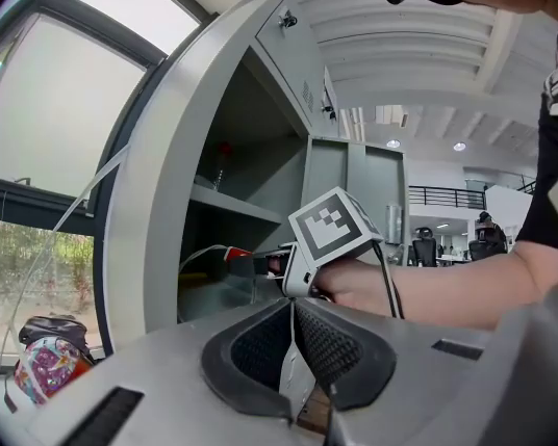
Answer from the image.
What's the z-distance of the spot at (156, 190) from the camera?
10.1 cm
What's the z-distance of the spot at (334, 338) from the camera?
6.6 cm
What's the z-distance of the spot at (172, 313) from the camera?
11.2 cm
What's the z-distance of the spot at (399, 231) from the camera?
30.3 cm
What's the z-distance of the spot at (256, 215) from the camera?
29.5 cm
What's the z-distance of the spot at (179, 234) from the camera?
12.0 cm
